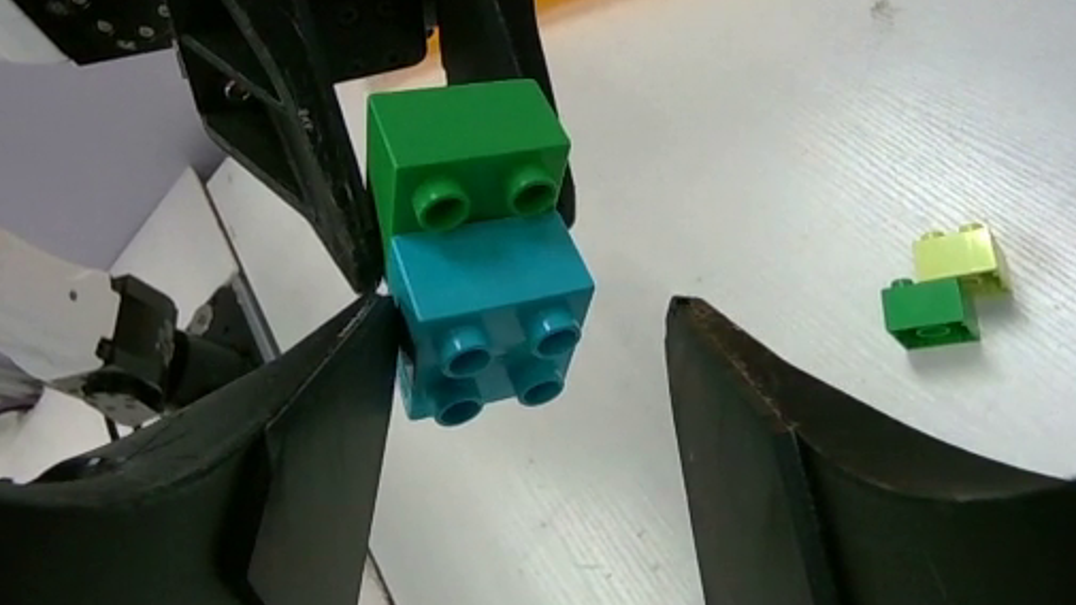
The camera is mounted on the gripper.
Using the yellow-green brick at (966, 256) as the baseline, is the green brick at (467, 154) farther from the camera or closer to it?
closer

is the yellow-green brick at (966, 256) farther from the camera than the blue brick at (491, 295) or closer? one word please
farther

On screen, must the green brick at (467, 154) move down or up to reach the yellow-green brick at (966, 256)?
down

